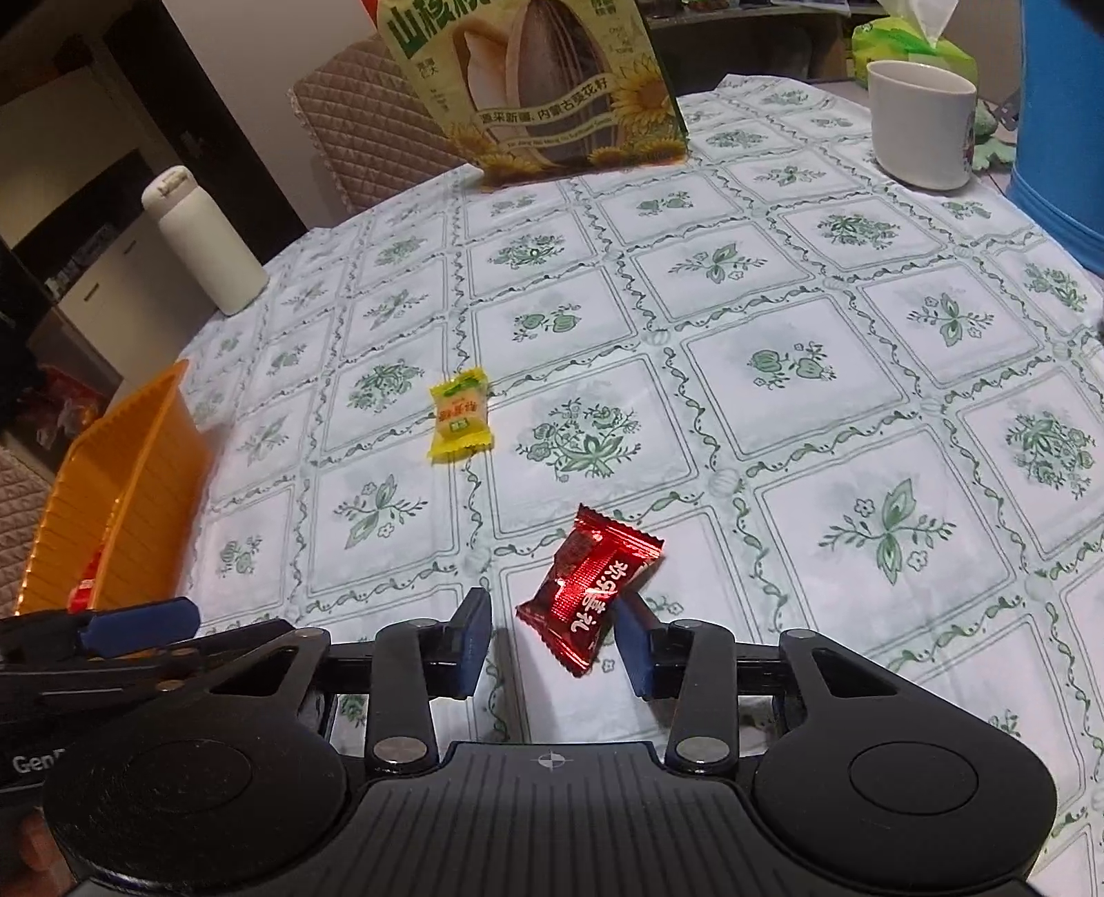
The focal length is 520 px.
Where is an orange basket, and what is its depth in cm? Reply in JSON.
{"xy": [128, 487], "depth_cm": 22.6}
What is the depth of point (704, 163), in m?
0.332
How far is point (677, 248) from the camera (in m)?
0.276
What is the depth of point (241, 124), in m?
0.903
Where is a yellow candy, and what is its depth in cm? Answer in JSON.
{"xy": [461, 397], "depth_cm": 24.3}
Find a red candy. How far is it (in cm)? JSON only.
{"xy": [604, 553], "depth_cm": 17.5}
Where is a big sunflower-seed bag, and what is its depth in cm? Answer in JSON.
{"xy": [538, 88], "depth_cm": 30.7}
